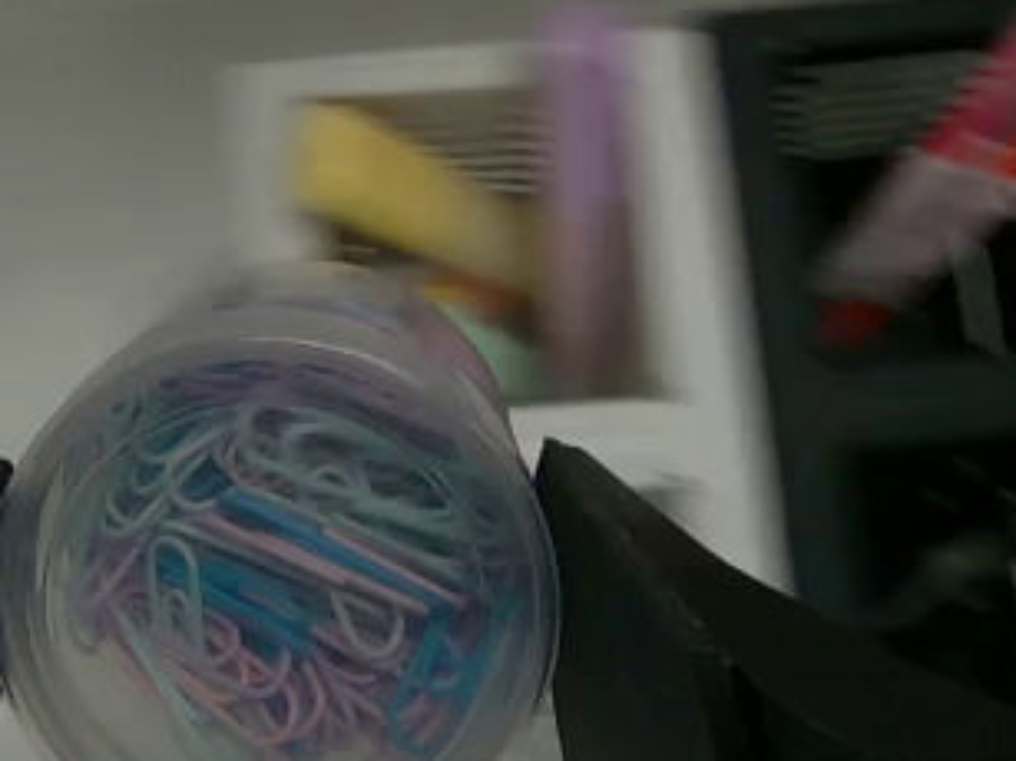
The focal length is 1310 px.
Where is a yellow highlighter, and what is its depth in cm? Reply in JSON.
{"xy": [365, 177], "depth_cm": 29.4}
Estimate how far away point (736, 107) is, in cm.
29.6
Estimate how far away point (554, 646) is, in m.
0.137
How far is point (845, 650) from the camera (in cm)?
8.9
